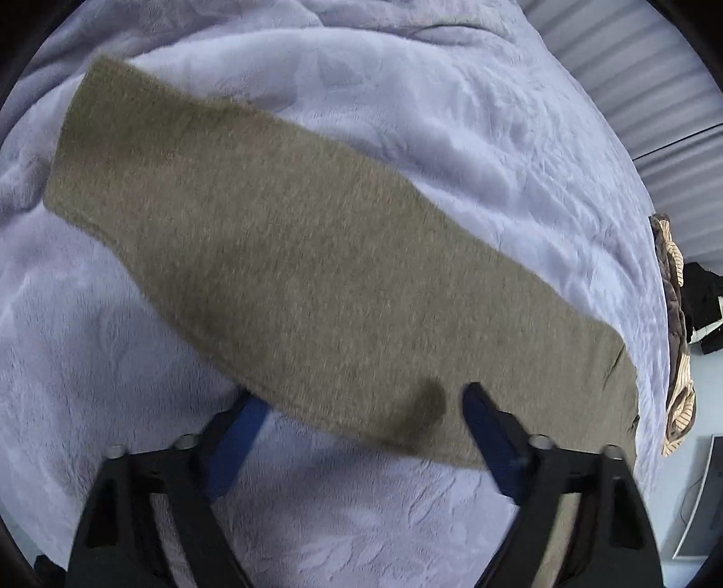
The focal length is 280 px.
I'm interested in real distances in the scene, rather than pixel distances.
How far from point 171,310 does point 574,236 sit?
312 mm

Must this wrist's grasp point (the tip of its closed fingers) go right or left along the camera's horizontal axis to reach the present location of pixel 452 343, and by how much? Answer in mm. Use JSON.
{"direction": "right", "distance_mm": 46}

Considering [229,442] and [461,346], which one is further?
[461,346]

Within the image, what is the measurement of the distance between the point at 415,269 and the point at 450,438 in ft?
0.290

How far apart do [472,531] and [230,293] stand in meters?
0.193

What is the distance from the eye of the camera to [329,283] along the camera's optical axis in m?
0.113

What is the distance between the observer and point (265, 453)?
96mm

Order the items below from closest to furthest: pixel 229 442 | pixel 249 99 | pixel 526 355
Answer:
1. pixel 229 442
2. pixel 249 99
3. pixel 526 355

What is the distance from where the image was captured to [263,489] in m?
0.093

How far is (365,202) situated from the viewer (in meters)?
0.123

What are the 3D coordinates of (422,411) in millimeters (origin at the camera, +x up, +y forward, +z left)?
(-49, 124, -28)

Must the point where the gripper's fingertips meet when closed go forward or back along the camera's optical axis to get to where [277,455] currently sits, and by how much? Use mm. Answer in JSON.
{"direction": "back", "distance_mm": 33}

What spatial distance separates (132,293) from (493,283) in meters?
0.187

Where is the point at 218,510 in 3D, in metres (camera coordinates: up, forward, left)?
(-0.085, 0.082, 0.061)

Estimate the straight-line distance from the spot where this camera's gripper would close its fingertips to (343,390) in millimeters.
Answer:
21

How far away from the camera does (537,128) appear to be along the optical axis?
226mm

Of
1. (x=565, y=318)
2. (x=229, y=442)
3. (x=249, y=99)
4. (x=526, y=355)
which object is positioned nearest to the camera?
(x=229, y=442)

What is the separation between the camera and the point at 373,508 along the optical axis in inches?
4.27

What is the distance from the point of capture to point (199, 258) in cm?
9.3

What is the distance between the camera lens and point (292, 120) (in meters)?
0.113

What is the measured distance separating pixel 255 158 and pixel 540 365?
21.6cm

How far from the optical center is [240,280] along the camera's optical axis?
0.099 meters

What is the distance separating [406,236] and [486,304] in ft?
0.207

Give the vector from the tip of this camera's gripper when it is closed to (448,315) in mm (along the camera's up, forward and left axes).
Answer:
(31, 8, -44)

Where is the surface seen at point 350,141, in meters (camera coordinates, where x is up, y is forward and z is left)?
(0.084, 0.123, 0.006)

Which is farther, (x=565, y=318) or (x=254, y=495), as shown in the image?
(x=565, y=318)

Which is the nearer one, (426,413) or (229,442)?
(229,442)
